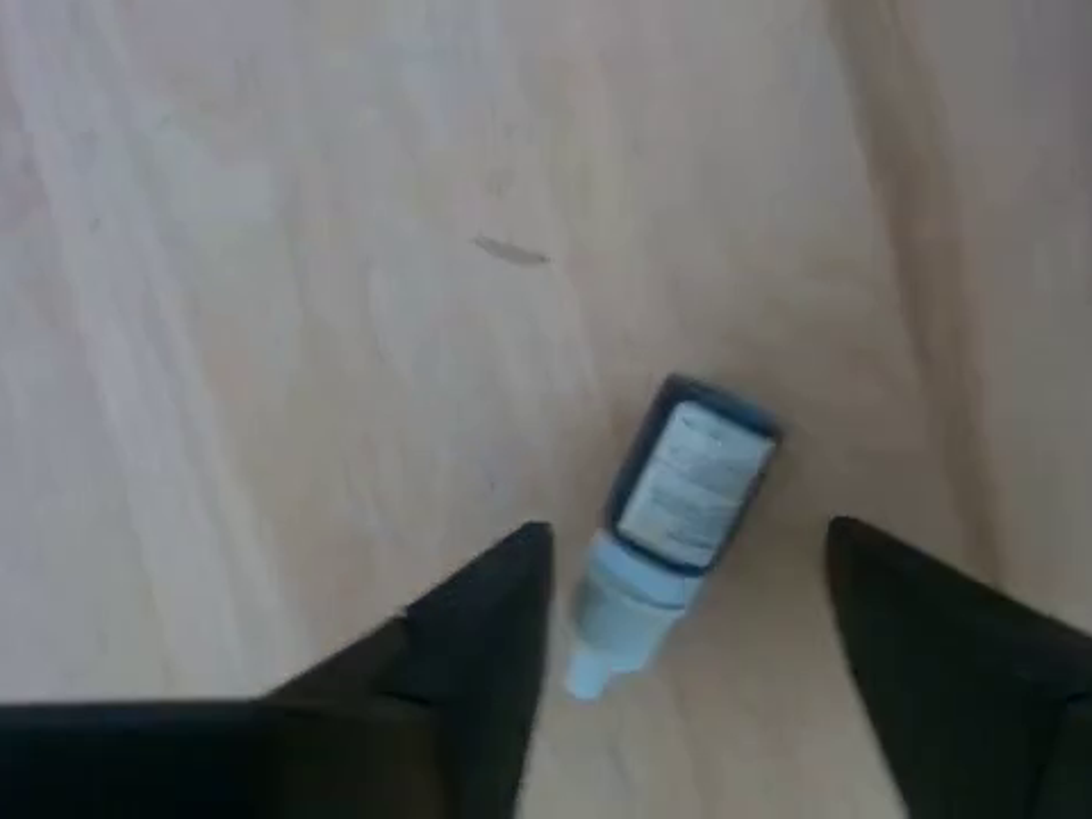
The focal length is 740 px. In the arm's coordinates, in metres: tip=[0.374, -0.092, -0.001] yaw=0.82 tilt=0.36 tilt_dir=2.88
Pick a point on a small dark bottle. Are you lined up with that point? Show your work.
Small dark bottle: pixel (679, 492)
Where the gripper would land: (686, 545)
Offset right in the picture ≈ 0.000 m
Offset up in the picture ≈ 0.009 m
Picture right, in the arm's axes = (cos(yaw), sin(yaw)) = (cos(0.82), sin(0.82)) = (0.682, 0.731)
Picture up, in the arm's axes = (-sin(yaw), cos(yaw)) = (-0.731, 0.682)
Move = offset right · picture right + offset up · picture up = 0.000 · (0.682, 0.731) + 0.009 · (-0.731, 0.682) = (-0.007, 0.006) m
Goal = tip + move = (0.374, -0.092) + (-0.007, 0.006) = (0.367, -0.086) m
Length of the move = √((-0.007)² + 0.006²) = 0.009 m
Lined up (within 0.02 m)? 0.009 < 0.02, so yes
